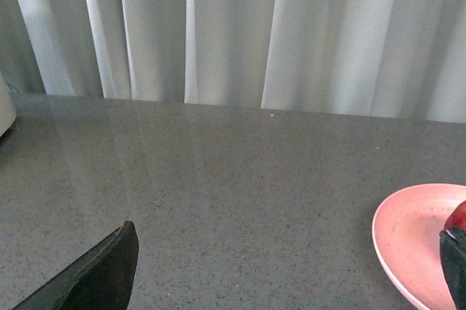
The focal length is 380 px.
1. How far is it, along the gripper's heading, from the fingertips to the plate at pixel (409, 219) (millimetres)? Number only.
287
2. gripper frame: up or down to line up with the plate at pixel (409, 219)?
down
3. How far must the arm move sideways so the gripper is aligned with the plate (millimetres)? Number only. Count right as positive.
188
